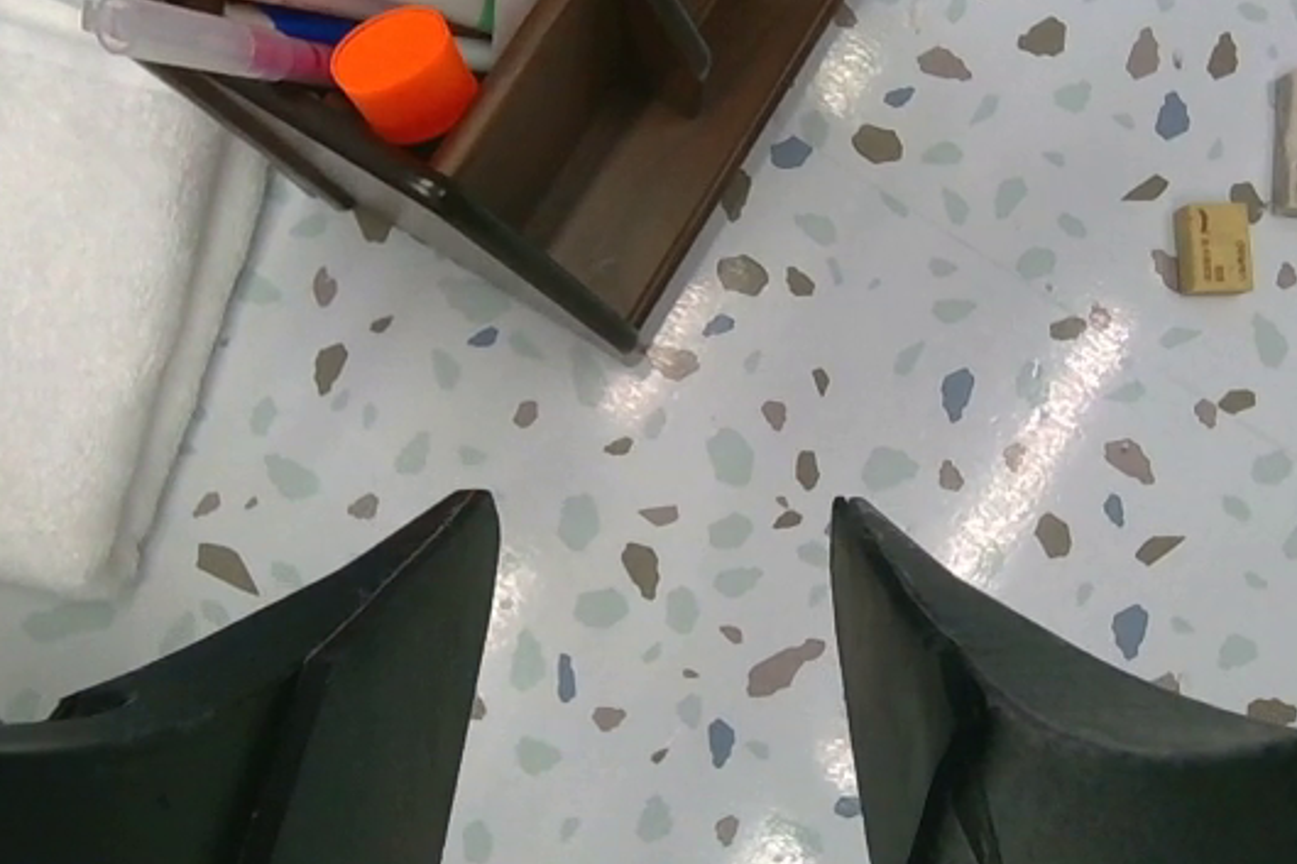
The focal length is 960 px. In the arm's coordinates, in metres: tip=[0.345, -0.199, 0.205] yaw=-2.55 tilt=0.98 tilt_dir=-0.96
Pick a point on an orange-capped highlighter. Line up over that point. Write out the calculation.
Orange-capped highlighter: pixel (400, 67)
Going straight down, the gripper lands at: (697, 501)
Gap right in the image ~ -0.058 m
Gap up in the image ~ 0.092 m
Image right, in the arm's axes = (cos(yaw), sin(yaw)) = (cos(-2.55), sin(-2.55)) = (-0.830, -0.558)
Image up, in the arm's axes = (-sin(yaw), cos(yaw)) = (0.558, -0.830)
Move = gap right * image right + gap up * image up = -0.058 * (-0.830, -0.558) + 0.092 * (0.558, -0.830) = (0.099, -0.044) m
Goal = tip + move = (0.345, -0.199) + (0.099, -0.044) = (0.444, -0.243) m
Distance to move = sqrt(0.099**2 + (-0.044)**2) = 0.108 m
Lined up before moving (within 0.02 m)? 0.108 >= 0.02, so no
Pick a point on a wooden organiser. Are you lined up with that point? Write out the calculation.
Wooden organiser: pixel (603, 140)
Going straight down, the gripper lands at: (697, 501)
Gap right in the image ~ -0.030 m
Gap up in the image ~ 0.115 m
Image right, in the arm's axes = (cos(yaw), sin(yaw)) = (cos(-2.55), sin(-2.55)) = (-0.830, -0.558)
Image up, in the arm's axes = (-sin(yaw), cos(yaw)) = (0.558, -0.830)
Move = gap right * image right + gap up * image up = -0.030 * (-0.830, -0.558) + 0.115 * (0.558, -0.830) = (0.089, -0.079) m
Goal = tip + move = (0.345, -0.199) + (0.089, -0.079) = (0.434, -0.278) m
Distance to move = sqrt(0.089**2 + (-0.079)**2) = 0.119 m
Lined up (within 0.02 m)? 0.119 >= 0.02, so no
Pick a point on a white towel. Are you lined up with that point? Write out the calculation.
White towel: pixel (86, 206)
Going straight down, the gripper lands at: (697, 501)
Gap right in the image ~ -0.203 m
Gap up in the image ~ 0.096 m
Image right, in the arm's axes = (cos(yaw), sin(yaw)) = (cos(-2.55), sin(-2.55)) = (-0.830, -0.558)
Image up, in the arm's axes = (-sin(yaw), cos(yaw)) = (0.558, -0.830)
Move = gap right * image right + gap up * image up = -0.203 * (-0.830, -0.558) + 0.096 * (0.558, -0.830) = (0.222, 0.034) m
Goal = tip + move = (0.345, -0.199) + (0.222, 0.034) = (0.567, -0.165) m
Distance to move = sqrt(0.222**2 + 0.034**2) = 0.225 m
Lined up (within 0.02 m)? 0.225 >= 0.02, so no
